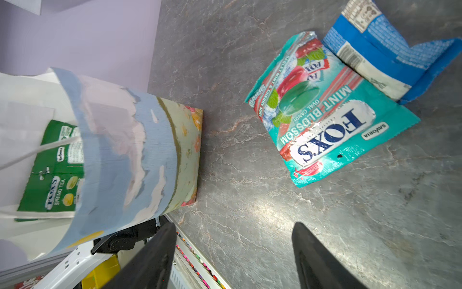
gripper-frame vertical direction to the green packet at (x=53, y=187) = down
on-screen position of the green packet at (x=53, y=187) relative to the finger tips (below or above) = above
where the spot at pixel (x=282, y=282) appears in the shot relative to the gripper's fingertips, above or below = below
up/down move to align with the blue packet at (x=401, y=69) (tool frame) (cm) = up by 8
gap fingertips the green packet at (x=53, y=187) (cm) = 29
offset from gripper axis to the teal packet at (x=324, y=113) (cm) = right by 11; up by 3
